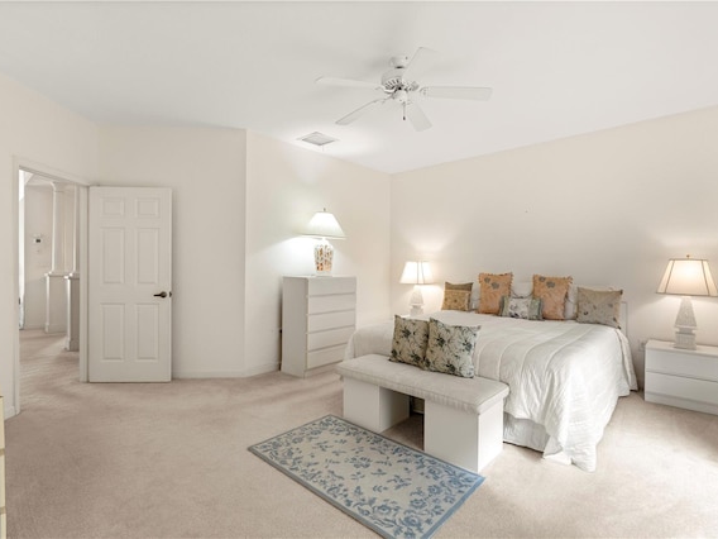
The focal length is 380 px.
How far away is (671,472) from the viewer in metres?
2.21

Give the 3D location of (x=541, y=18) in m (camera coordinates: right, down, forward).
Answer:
(1.07, -1.46, 2.18)

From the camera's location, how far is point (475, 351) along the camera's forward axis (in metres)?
2.70

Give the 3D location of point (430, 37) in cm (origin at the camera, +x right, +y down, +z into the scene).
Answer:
(45, -146, 238)

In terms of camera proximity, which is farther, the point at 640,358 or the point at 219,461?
the point at 640,358

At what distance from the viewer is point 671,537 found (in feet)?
5.54

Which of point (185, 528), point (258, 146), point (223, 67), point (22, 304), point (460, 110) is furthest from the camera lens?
point (22, 304)

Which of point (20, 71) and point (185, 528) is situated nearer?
point (185, 528)

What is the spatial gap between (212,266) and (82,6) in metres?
2.44

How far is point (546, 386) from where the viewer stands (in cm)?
236

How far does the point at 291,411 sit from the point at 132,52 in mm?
2900

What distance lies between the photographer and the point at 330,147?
15.4 feet

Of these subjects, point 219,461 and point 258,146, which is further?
point 258,146

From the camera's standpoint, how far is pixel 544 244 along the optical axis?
4.43 metres

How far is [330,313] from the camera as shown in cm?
441

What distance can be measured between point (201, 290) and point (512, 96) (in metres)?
3.58

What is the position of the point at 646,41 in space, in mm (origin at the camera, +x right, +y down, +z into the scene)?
(1850, -1467, 2378)

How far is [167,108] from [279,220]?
1.56 m

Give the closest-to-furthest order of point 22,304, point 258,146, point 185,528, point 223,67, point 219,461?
point 185,528, point 219,461, point 223,67, point 258,146, point 22,304

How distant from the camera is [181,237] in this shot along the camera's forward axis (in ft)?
13.6

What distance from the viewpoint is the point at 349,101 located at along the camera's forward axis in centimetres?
336

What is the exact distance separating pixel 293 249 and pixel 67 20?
282 cm

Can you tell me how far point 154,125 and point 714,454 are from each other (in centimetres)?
545
